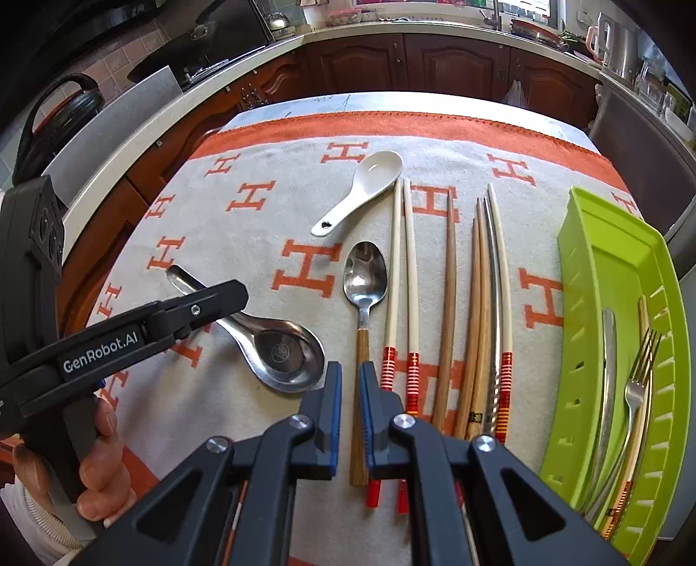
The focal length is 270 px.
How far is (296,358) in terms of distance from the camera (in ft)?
0.51

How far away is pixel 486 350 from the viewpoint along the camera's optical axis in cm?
13.5

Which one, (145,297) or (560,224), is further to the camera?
(145,297)

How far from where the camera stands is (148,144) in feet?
0.99

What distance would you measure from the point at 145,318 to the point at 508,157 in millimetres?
329

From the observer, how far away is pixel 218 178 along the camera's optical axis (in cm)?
27.9

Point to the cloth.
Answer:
(261, 243)

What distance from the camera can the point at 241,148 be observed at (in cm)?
30.8

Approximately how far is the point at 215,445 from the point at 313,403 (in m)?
0.04

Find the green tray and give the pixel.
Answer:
(582, 269)

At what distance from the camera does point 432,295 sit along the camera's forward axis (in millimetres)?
162

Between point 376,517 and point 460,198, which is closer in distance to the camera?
point 376,517

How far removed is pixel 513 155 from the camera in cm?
21.7

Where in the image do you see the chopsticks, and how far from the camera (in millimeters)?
[450,301], 153 millimeters

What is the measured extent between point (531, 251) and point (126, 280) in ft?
1.33

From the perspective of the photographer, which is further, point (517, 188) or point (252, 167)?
point (252, 167)

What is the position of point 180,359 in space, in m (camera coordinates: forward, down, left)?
(0.171, 0.045, 0.129)

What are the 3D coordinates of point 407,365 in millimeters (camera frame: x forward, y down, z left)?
(144, 37, -33)

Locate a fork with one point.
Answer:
(635, 392)

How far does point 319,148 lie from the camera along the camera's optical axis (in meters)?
0.26

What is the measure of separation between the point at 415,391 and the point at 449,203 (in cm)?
14.6
